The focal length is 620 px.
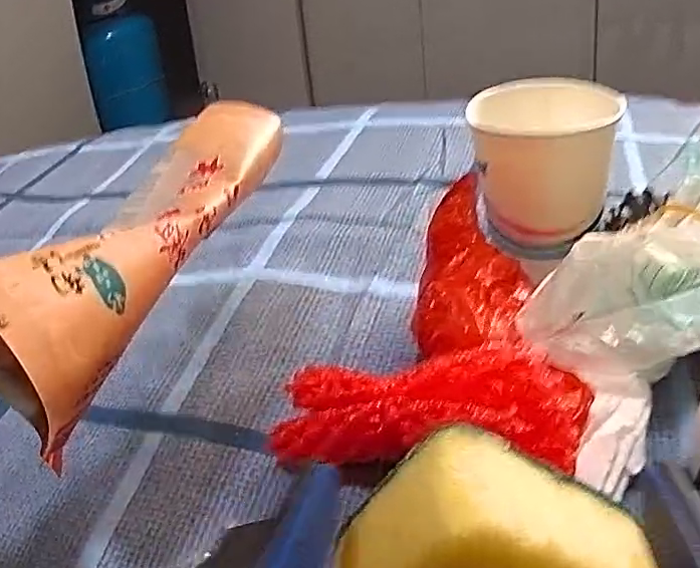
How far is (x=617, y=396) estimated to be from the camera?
0.637 ft

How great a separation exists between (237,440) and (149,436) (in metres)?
0.041

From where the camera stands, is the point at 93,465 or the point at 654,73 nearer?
the point at 93,465

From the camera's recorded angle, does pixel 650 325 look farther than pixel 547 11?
No

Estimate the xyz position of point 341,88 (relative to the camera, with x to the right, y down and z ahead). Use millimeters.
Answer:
(-36, -526, 1629)

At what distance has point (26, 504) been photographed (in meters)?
0.222

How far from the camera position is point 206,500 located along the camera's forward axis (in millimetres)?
213

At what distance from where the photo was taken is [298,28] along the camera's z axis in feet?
5.272

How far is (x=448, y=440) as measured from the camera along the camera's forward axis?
12.2 cm

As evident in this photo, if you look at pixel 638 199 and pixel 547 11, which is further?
pixel 547 11

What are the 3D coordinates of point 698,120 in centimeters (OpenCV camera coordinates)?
(27.6, -13.8, 43.4)

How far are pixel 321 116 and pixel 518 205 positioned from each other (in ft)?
1.009

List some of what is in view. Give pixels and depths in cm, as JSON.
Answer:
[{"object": "orange wrapper", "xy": [133, 270], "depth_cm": 17.1}, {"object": "cup", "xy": [543, 170], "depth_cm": 24.6}, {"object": "yellow sponge", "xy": [498, 561], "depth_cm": 10.8}]

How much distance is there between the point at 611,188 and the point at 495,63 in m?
1.052

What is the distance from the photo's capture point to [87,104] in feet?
5.368

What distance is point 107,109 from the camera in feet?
5.938

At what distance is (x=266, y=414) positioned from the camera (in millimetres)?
244

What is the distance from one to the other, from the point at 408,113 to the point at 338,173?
11.2cm
